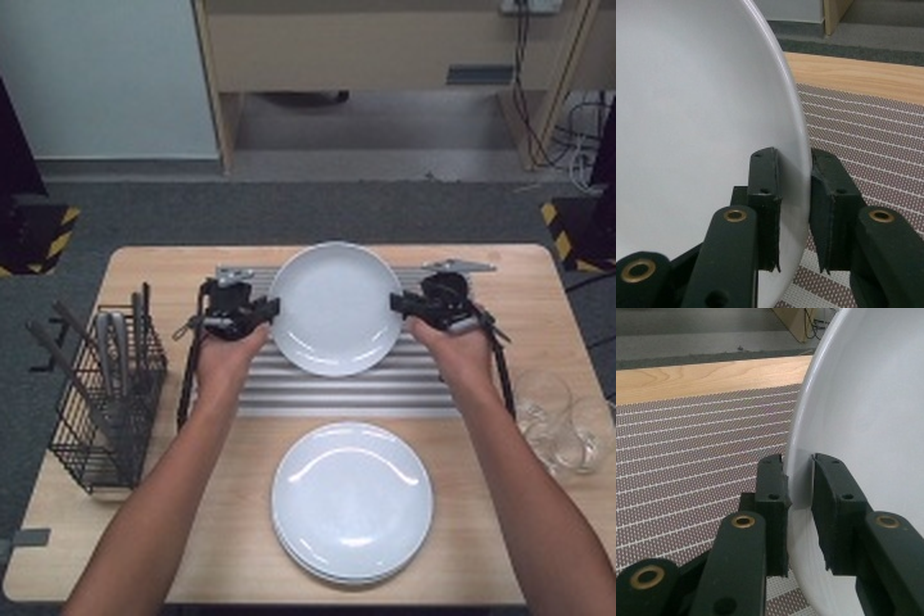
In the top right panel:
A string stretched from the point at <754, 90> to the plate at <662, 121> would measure 7.1cm.
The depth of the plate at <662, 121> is 15.5cm.
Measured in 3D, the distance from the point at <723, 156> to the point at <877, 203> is 11.4cm.
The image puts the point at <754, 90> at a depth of 10.9cm.
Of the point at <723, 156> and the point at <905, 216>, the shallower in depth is the point at <723, 156>.
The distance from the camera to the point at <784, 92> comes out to 9.0cm.
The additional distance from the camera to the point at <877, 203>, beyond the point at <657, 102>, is 3.5cm.
